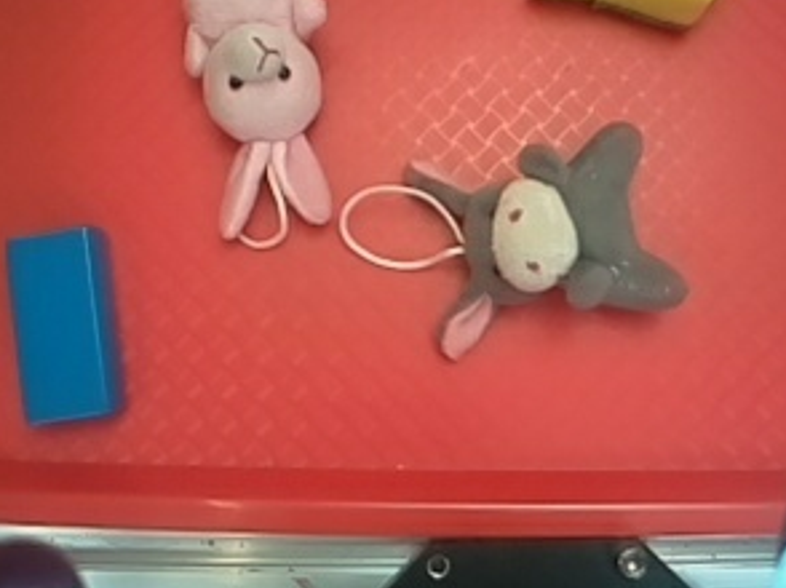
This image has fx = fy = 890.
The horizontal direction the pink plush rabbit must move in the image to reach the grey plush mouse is right.
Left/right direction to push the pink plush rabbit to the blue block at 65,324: left.
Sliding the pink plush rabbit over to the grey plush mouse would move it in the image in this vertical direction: down.
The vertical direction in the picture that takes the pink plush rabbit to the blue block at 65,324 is down.
